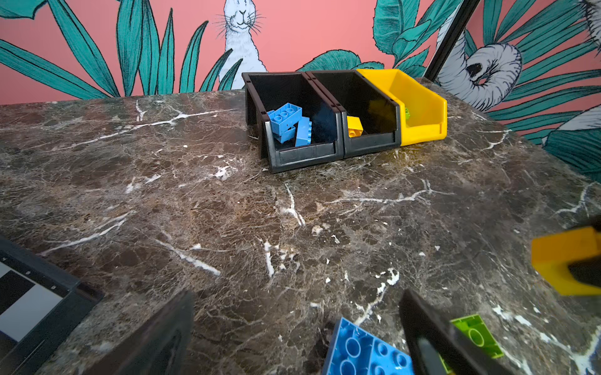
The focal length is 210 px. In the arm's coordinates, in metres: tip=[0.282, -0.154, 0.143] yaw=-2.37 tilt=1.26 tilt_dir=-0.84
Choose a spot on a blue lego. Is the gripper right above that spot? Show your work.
Blue lego: at (360, 354)
Spot straight below the gripper: (274, 355)
Offset right in the image ≈ 0.072 m
Offset up in the image ≈ -0.002 m
Image right, in the arm's axes = (cos(yaw), sin(yaw)) = (cos(-2.37), sin(-2.37)) = (-0.717, -0.697)
Image up, in the arm's axes = (-sin(yaw), cos(yaw)) = (0.697, -0.717)
Move = offset right · image right + offset up · image up = 0.072 · (-0.717, -0.697) + (-0.002) · (0.697, -0.717) = (-0.053, -0.049) m
Target = tip + move = (0.282, -0.154) + (-0.053, -0.049) = (0.229, -0.203) m
Length of the move = √((-0.053)² + (-0.049)²) = 0.072 m
Lined up (within 0.02 m)? 0.072 ≥ 0.02, so no
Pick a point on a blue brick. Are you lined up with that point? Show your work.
Blue brick: at (286, 115)
Spot straight below the gripper: (274, 355)
Offset right in the image ≈ 0.002 m
Offset up in the image ≈ 0.297 m
Image right, in the arm's axes = (cos(yaw), sin(yaw)) = (cos(-2.37), sin(-2.37)) = (-0.717, -0.697)
Image up, in the arm's axes = (-sin(yaw), cos(yaw)) = (0.697, -0.717)
Move = offset right · image right + offset up · image up = 0.002 · (-0.717, -0.697) + 0.297 · (0.697, -0.717) = (0.206, -0.214) m
Target = tip + move = (0.282, -0.154) + (0.206, -0.214) = (0.488, -0.368) m
Length of the move = √(0.206² + (-0.214)²) = 0.297 m
Lined up (within 0.02 m)? 0.297 ≥ 0.02, so no
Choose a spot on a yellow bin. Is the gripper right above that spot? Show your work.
Yellow bin: at (424, 127)
Spot straight below the gripper: (274, 355)
Offset right in the image ≈ 0.262 m
Offset up in the image ≈ 0.315 m
Image right, in the arm's axes = (cos(yaw), sin(yaw)) = (cos(-2.37), sin(-2.37)) = (-0.717, -0.697)
Image up, in the arm's axes = (-sin(yaw), cos(yaw)) = (0.697, -0.717)
Move = offset right · image right + offset up · image up = 0.262 · (-0.717, -0.697) + 0.315 · (0.697, -0.717) = (0.032, -0.408) m
Target = tip + move = (0.282, -0.154) + (0.032, -0.408) = (0.314, -0.562) m
Length of the move = √(0.032² + (-0.408)²) = 0.409 m
Lined up (within 0.02 m)? 0.409 ≥ 0.02, so no
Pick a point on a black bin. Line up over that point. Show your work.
Black bin: at (272, 89)
Spot straight below the gripper: (274, 355)
Offset right in the image ≈ -0.028 m
Offset up in the image ≈ 0.363 m
Image right, in the arm's axes = (cos(yaw), sin(yaw)) = (cos(-2.37), sin(-2.37)) = (-0.717, -0.697)
Image up, in the arm's axes = (-sin(yaw), cos(yaw)) = (0.697, -0.717)
Move = offset right · image right + offset up · image up = -0.028 · (-0.717, -0.697) + 0.363 · (0.697, -0.717) = (0.273, -0.241) m
Target = tip + move = (0.282, -0.154) + (0.273, -0.241) = (0.555, -0.395) m
Length of the move = √(0.273² + (-0.241)²) = 0.364 m
Lined up already (within 0.02 m)? 0.364 ≥ 0.02, so no
